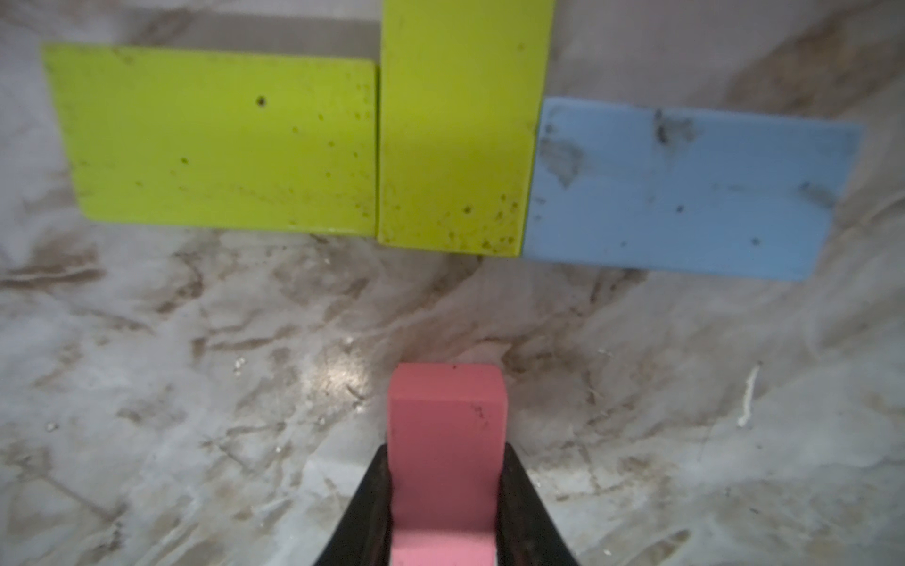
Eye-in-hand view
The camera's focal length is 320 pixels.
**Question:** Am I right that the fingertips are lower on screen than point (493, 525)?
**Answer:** No.

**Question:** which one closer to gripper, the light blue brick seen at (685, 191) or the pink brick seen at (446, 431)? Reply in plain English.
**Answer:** The answer is the pink brick.

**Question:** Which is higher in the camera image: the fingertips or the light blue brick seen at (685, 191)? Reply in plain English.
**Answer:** In the camera image, the light blue brick seen at (685, 191) appears higher than the fingertips.

